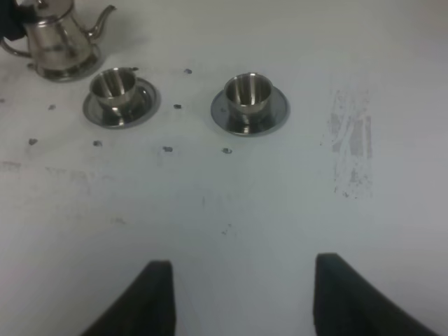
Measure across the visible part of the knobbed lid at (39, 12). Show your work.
Actual size ≈ 5.6 cm
Edge pixels: (22, 12), (67, 12)
Apparent size = 67 − 22 = 45 px
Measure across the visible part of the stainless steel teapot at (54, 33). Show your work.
Actual size ≈ 11.1 cm
Edge pixels: (20, 22), (97, 47)
Apparent size = √((97 − 20)² + (47 − 22)²) = 81 px
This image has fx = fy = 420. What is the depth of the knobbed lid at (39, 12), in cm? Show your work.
Depth = focal length × actual size ÷ apparent size = 420 × 5.6 ÷ 45 = 52.3 cm
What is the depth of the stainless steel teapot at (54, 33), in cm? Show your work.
Depth = focal length × actual size ÷ apparent size = 420 × 11.1 ÷ 81 = 57.6 cm
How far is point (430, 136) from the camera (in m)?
0.478
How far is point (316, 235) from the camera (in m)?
0.408
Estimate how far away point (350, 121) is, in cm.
50.3
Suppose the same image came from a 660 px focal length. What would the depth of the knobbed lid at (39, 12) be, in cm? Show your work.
Depth = focal length × actual size ÷ apparent size = 660 × 5.6 ÷ 45 = 82.1 cm
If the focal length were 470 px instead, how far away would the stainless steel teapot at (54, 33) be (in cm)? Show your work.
Depth = focal length × actual size ÷ apparent size = 470 × 11.1 ÷ 81 = 64.4 cm
